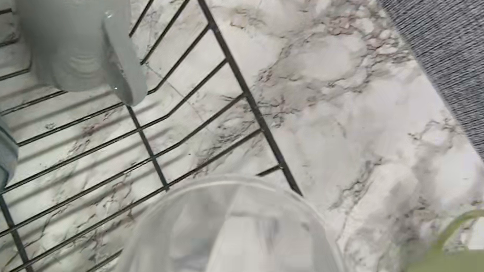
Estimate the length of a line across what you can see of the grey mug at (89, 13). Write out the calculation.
True size ≈ 7.4 cm
Edge pixels: (18, 26), (131, 6)
Size in pixels = √((131 - 18)² + (26 - 6)²) = 115 px
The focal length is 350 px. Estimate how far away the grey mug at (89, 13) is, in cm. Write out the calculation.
Depth = focal length · true size / size in pixels = 350 · 7.4 / 115 = 22.5 cm
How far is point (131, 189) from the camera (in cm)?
30.4
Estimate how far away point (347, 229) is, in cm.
37.4
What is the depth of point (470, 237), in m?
0.438
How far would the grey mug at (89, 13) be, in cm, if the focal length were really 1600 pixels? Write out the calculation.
Depth = focal length · true size / size in pixels = 1600 · 7.4 / 115 = 103.0 cm
